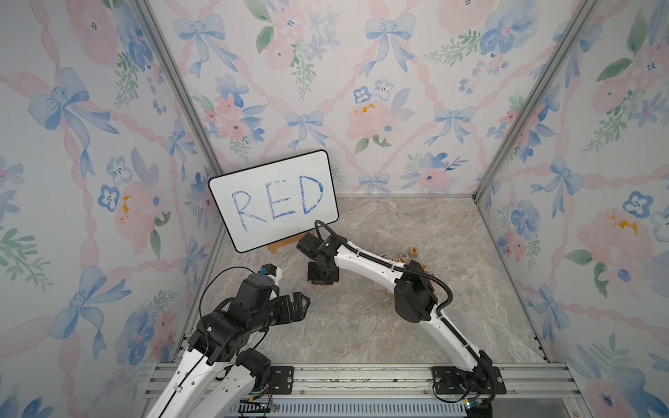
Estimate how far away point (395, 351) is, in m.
0.813
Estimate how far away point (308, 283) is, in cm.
95.4
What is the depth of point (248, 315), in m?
0.509
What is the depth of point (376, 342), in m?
0.830
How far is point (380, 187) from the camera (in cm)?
124.7
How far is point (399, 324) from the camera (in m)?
0.866
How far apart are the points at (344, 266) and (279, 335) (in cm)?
36.2
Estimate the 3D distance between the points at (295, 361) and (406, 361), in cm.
33.8
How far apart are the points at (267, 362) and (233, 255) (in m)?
0.487
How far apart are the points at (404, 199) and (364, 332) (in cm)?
64.6
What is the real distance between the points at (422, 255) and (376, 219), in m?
0.250
